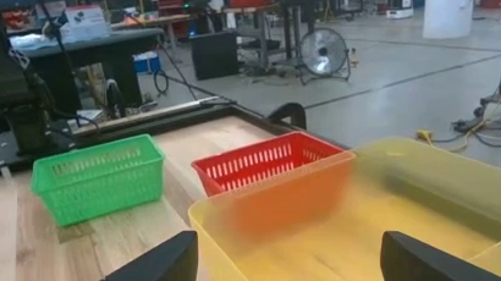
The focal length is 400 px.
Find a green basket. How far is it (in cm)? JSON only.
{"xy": [93, 181], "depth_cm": 45.9}
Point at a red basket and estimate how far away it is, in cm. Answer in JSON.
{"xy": [247, 164], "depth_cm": 48.5}
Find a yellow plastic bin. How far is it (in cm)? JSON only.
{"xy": [298, 280], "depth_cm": 34.3}
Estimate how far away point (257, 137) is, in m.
0.676
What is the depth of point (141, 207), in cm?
49.6
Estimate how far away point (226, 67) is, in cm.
494.9
